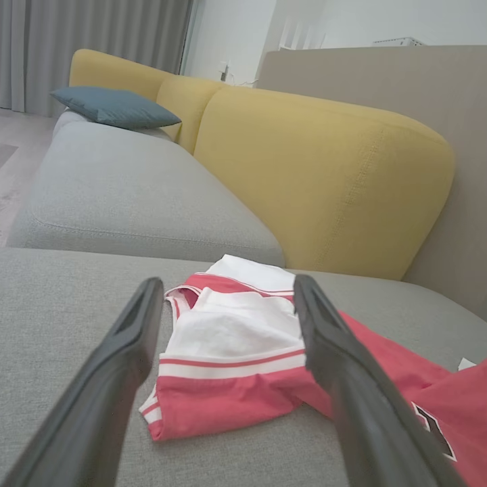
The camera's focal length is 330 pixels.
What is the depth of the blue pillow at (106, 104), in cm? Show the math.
Real size ≈ 65.9 cm
Opposite edges: (51, 93), (180, 121)
Size in pixels = √((180 − 51)² + (121 − 93)²) = 132 px
Distance from the camera = focal length × real size / size in pixels = 330 × 65.9 / 132 = 164.8 cm
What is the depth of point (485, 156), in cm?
73.1
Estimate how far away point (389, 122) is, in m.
0.67
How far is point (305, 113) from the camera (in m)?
0.87
